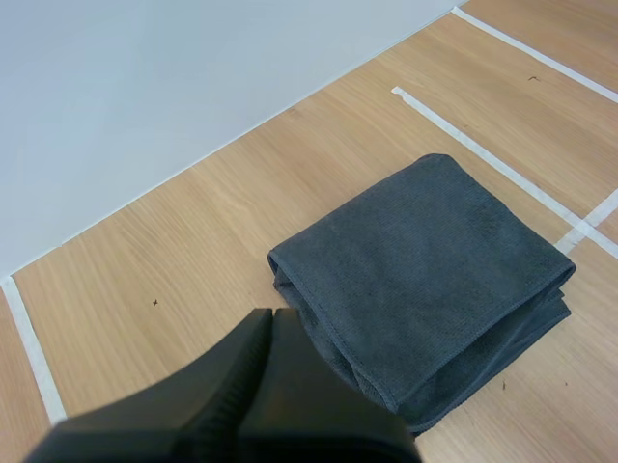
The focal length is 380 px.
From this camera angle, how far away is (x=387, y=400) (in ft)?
0.805

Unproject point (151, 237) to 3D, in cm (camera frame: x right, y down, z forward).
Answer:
(-16.1, 0.9, 36.7)

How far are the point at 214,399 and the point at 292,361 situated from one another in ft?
0.073

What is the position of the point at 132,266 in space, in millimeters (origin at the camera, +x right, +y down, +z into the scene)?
(-173, 36, 353)

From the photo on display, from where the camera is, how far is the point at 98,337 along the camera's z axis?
1.058 ft

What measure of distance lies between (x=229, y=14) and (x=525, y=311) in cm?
33.3

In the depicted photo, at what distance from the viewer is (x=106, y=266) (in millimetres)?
355

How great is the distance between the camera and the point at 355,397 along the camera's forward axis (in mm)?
63

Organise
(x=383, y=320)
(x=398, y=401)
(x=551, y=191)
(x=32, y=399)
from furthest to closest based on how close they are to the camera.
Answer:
(x=551, y=191), (x=32, y=399), (x=383, y=320), (x=398, y=401)

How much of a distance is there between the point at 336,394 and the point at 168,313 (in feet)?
0.980

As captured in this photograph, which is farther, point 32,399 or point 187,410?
point 32,399

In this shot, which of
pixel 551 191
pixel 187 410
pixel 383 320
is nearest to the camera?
pixel 187 410

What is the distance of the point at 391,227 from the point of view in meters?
0.315

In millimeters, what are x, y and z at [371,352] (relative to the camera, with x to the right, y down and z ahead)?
(39, 86, 260)

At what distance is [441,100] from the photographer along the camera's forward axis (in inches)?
16.68

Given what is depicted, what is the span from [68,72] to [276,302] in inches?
9.27

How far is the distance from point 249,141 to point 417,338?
274mm

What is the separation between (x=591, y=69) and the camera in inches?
16.84

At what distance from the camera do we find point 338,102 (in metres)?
0.435

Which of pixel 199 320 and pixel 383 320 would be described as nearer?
pixel 383 320

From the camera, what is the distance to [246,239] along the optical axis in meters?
0.358

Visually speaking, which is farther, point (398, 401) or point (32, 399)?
point (32, 399)

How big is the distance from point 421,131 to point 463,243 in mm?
153
